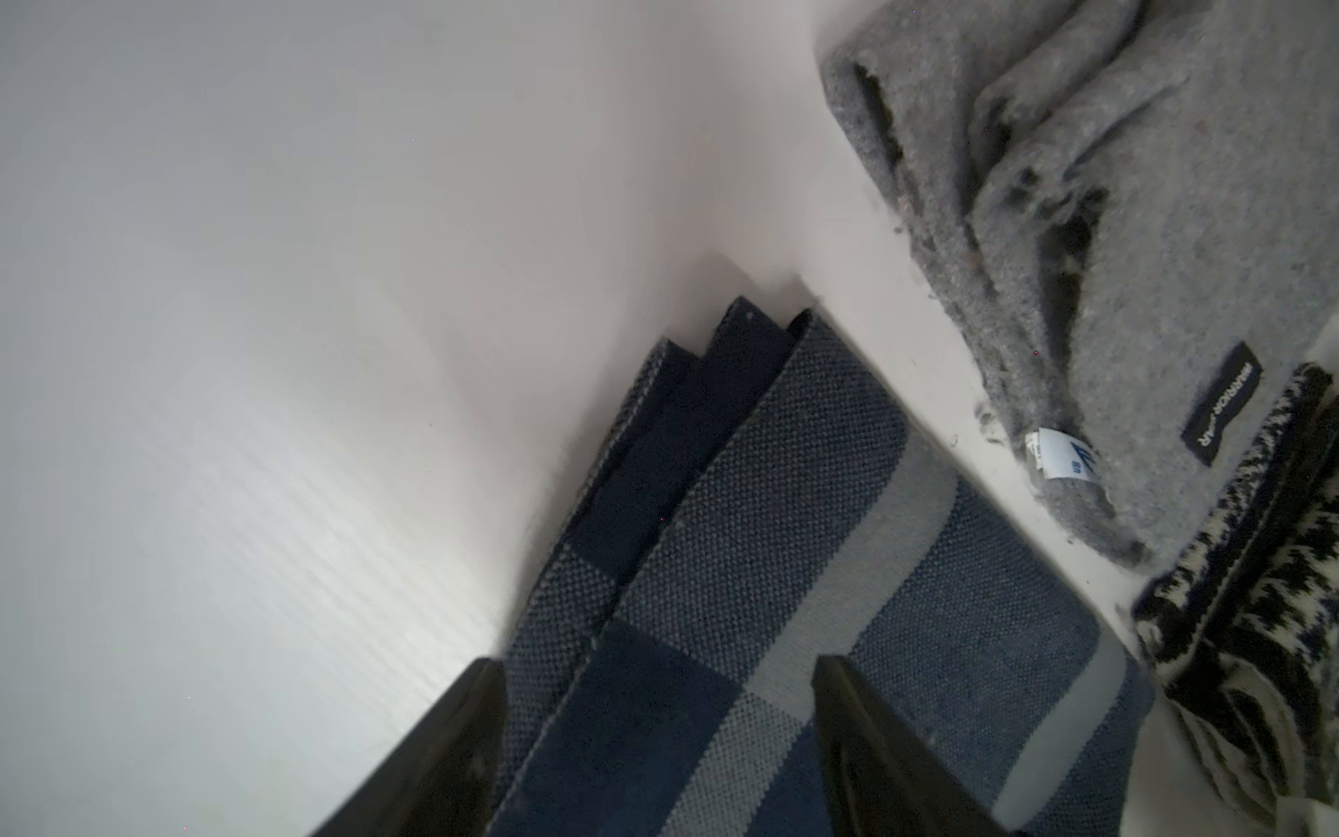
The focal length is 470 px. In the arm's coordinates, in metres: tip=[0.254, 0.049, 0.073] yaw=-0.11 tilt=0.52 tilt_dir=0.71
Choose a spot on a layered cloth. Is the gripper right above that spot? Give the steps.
Layered cloth: at (833, 579)
Going straight down, the gripper lands at: (603, 572)
Offset right in the image ≈ 0.078 m
Offset up in the image ≈ -0.011 m
Image right, in the arm's axes = (cos(yaw), sin(yaw)) = (cos(-0.11), sin(-0.11)) = (0.994, -0.110)
Image up, in the arm's axes = (-sin(yaw), cos(yaw)) = (0.110, 0.994)
Move = offset right × image right + offset up × image up = 0.078 × (0.994, -0.110) + (-0.011) × (0.110, 0.994) = (0.076, -0.020) m
New position = tip + move = (0.254, 0.049) + (0.076, -0.020) = (0.330, 0.029) m
Distance to move = √(0.076² + (-0.020)²) = 0.079 m
Lined up (within 0.02 m)? 0.079 ≥ 0.02, so no
